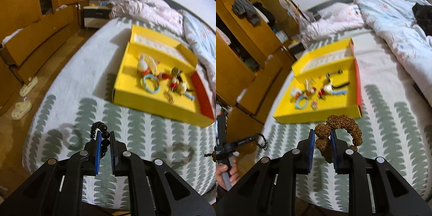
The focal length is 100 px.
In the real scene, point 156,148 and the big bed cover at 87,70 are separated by 29.5 cm, point to point.
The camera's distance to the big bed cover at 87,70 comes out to 30.1 cm.
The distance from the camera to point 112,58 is 32.6 cm.
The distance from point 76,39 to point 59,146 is 145.9 cm.
